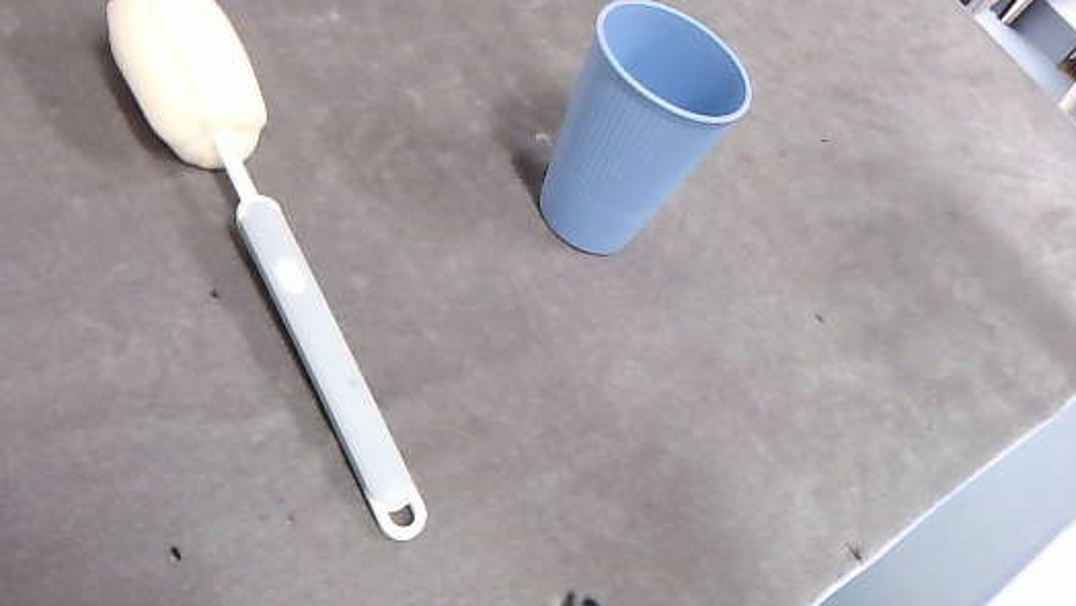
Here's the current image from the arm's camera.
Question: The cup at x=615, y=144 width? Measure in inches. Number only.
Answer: 2.7

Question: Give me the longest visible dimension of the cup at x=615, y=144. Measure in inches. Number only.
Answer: 4.8

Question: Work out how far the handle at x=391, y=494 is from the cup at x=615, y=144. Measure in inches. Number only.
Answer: 7.6

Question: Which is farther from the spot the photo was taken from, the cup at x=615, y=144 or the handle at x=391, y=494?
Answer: cup

